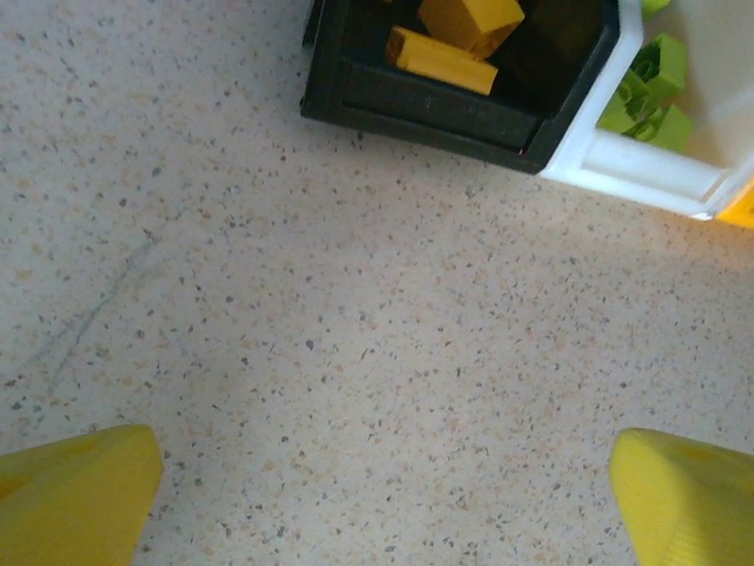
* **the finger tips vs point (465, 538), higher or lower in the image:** higher
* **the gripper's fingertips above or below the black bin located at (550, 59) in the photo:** below
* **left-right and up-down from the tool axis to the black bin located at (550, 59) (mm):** right by 78 / up by 69
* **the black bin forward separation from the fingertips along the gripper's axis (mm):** 173
